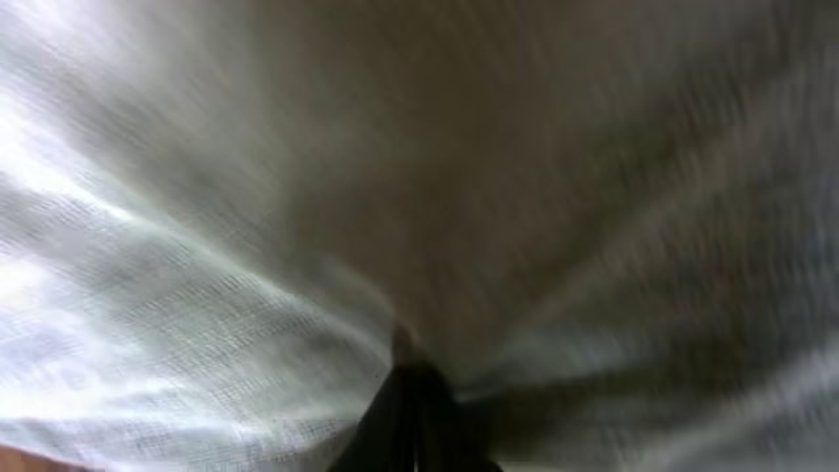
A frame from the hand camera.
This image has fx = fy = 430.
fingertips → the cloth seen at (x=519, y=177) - 0.054 m
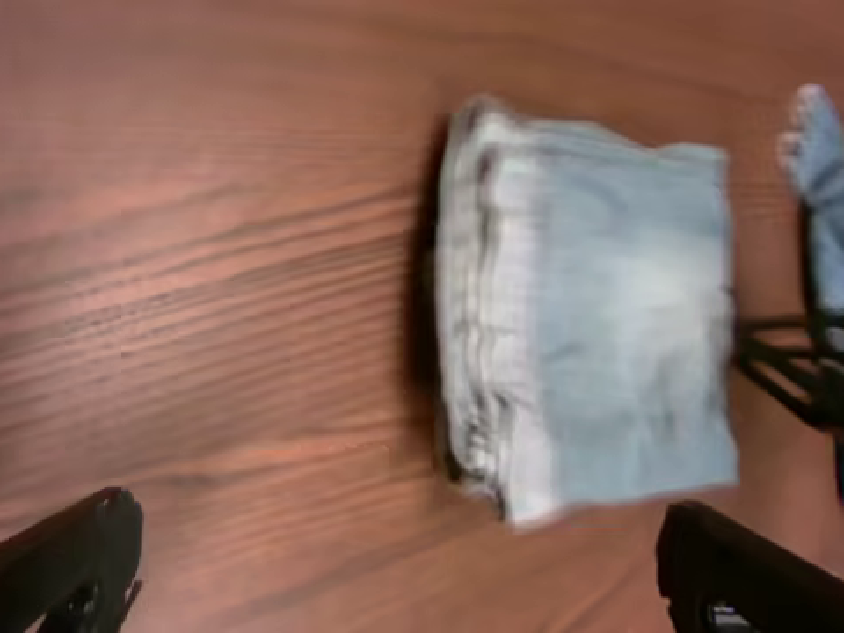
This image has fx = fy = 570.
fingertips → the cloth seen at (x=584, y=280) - 0.276 m
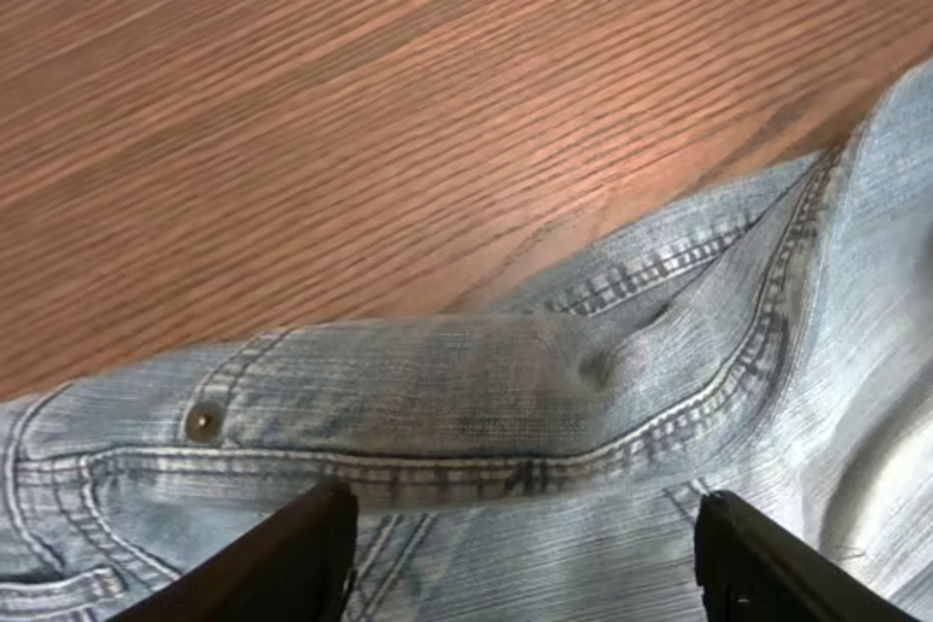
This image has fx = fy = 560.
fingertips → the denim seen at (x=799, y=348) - 0.127 m
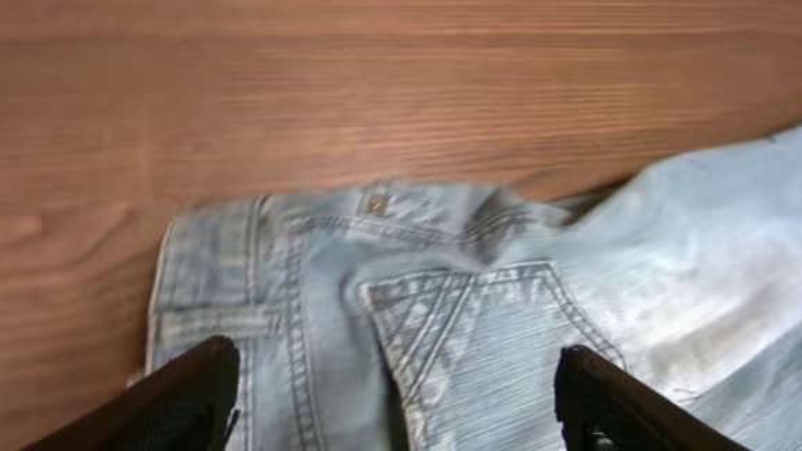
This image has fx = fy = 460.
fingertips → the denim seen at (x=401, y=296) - 0.134 m
